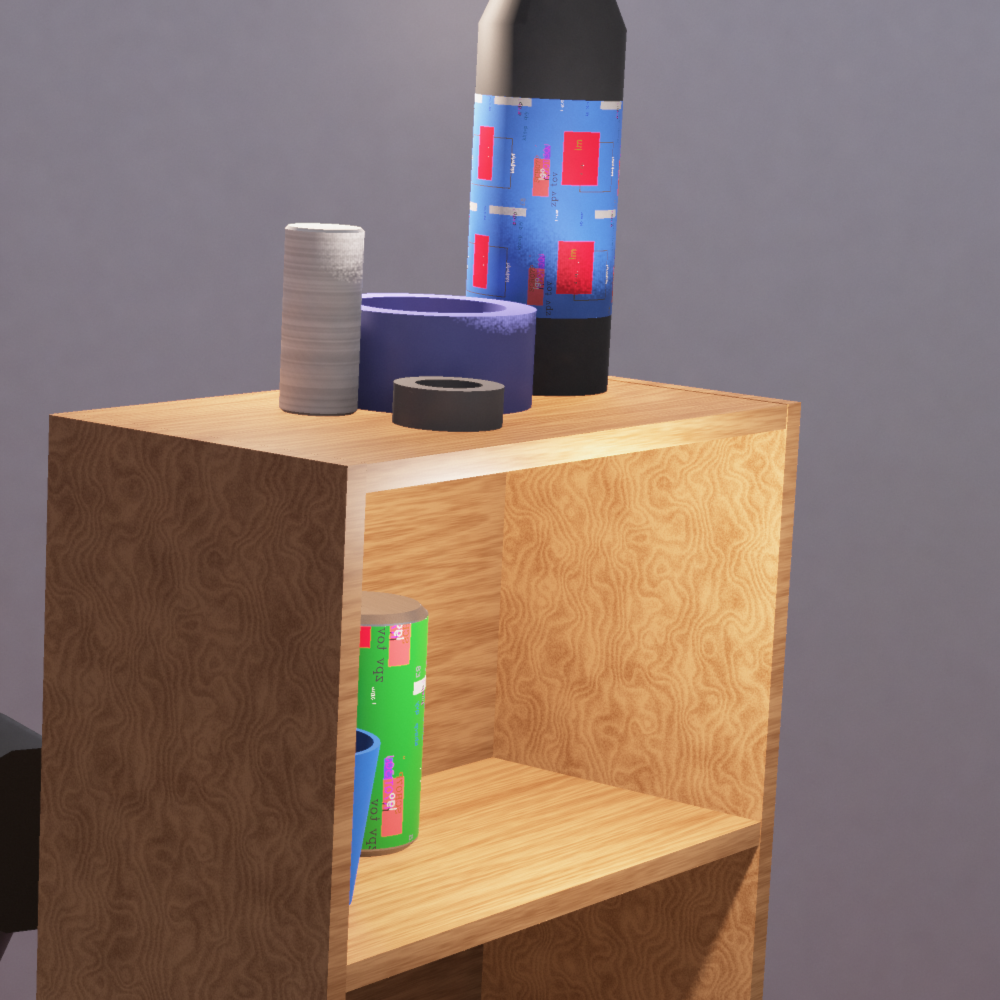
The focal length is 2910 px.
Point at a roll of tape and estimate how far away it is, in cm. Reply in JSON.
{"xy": [445, 345], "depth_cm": 138.8}
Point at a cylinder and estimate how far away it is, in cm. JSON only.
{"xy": [321, 319], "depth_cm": 136.3}
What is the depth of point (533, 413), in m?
1.418
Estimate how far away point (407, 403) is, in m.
1.348
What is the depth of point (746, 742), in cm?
153.4
